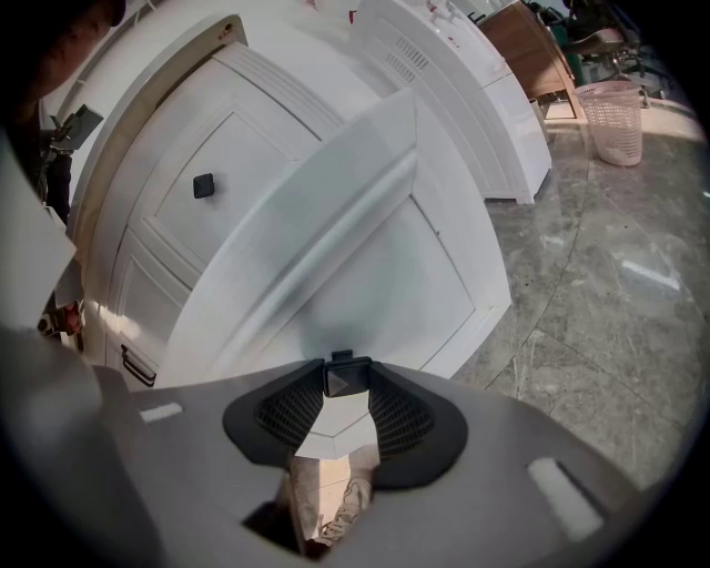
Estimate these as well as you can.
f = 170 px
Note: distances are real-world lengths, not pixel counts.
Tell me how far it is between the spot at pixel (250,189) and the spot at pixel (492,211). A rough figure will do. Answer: 781 millimetres
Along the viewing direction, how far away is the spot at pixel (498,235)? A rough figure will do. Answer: 438 millimetres
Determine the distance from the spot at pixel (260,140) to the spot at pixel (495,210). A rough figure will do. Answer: 771 millimetres
